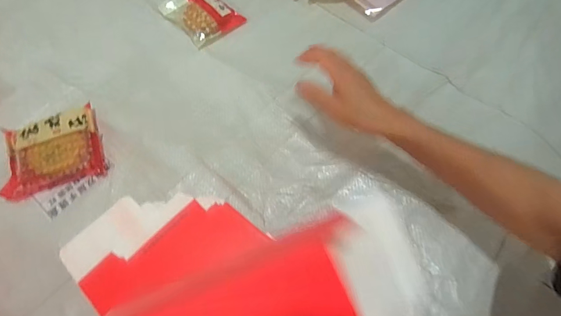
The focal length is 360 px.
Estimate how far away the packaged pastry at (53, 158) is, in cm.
47.3
